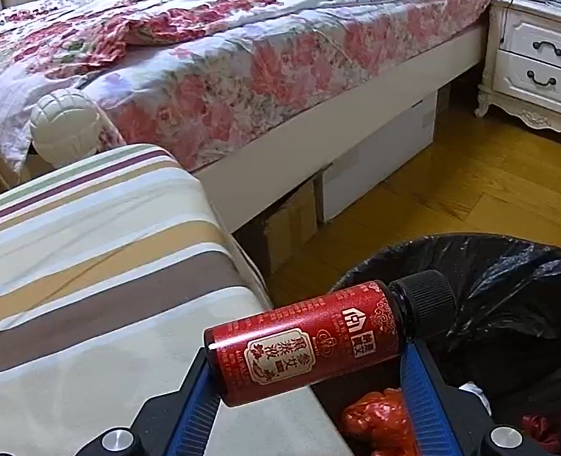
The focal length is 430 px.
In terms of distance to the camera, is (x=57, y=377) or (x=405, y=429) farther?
(x=405, y=429)

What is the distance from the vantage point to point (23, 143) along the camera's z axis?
1.661 feet

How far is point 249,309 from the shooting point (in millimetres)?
197

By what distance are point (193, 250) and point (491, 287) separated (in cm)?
22.5

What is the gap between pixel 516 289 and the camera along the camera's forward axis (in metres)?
0.287

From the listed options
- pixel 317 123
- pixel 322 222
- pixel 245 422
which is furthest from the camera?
pixel 322 222

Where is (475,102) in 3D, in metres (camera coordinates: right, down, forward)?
(0.890, -0.594, 1.775)

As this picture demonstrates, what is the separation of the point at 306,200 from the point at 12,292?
0.886 metres

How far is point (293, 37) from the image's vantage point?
74.4 cm

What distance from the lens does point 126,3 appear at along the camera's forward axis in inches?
42.96

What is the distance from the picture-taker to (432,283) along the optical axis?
0.116m

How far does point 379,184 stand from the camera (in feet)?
4.401

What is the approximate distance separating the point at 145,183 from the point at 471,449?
270 millimetres

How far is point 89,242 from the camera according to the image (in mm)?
245

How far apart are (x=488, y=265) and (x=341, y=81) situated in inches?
27.53

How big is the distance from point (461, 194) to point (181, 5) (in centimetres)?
99.2

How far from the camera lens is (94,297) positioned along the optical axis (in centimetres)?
20.8

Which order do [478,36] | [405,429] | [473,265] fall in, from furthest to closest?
[478,36] → [473,265] → [405,429]

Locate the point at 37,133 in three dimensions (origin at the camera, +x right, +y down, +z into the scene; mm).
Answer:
(-295, -116, 448)

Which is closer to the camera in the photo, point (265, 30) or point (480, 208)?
point (265, 30)

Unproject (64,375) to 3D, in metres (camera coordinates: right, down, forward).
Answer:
(-0.101, 0.066, 0.171)

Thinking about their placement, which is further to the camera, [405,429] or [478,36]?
[478,36]

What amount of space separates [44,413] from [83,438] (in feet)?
0.085
